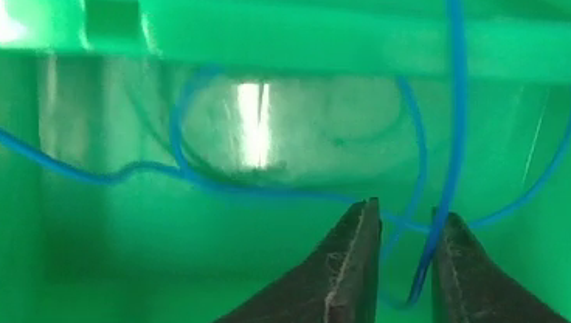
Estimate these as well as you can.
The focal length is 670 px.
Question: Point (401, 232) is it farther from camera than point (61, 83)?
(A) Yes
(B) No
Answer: A

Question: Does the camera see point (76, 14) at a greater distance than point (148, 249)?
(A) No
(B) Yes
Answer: A

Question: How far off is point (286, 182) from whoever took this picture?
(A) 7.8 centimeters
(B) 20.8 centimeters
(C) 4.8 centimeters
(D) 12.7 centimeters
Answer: B

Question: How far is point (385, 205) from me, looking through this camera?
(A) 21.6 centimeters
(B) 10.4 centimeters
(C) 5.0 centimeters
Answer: A

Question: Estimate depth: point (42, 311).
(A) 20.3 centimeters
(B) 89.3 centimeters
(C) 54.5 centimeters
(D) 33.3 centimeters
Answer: A

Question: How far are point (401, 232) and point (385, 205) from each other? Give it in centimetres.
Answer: 1.2 centimeters

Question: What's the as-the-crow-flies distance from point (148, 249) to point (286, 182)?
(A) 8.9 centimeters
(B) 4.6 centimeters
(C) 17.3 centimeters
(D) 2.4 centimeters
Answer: B

